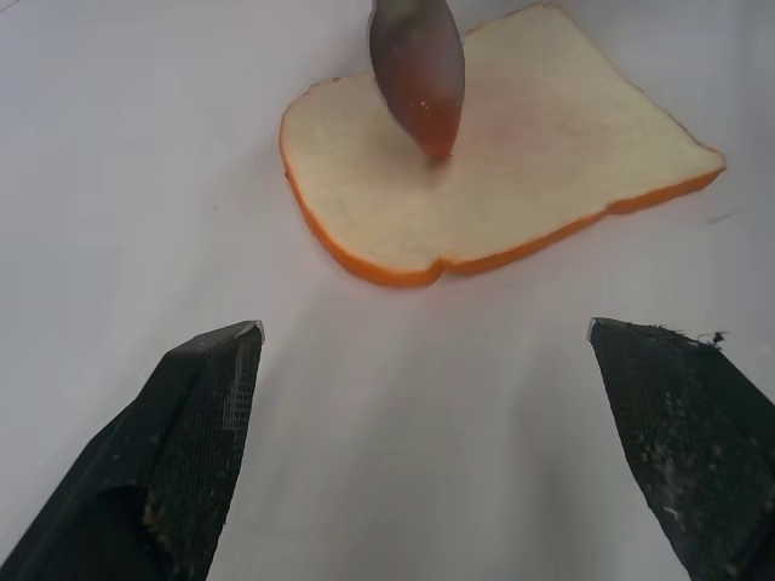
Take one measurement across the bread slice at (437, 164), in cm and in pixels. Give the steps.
Real span ≈ 13.9 cm
Opposite edges: (303, 214), (640, 90)
Span in the image = √((640 - 303)² + (214 - 90)²) = 359 px
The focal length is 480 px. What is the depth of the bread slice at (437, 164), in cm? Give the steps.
Distance from the camera = focal length · real span / span in the image = 480 · 13.9 / 359 = 18.6 cm
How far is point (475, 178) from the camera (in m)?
0.170
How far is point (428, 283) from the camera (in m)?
0.157
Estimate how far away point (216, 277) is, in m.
0.165
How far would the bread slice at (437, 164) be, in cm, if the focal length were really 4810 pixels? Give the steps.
Distance from the camera = focal length · real span / span in the image = 4810 · 13.9 / 359 = 186.2 cm
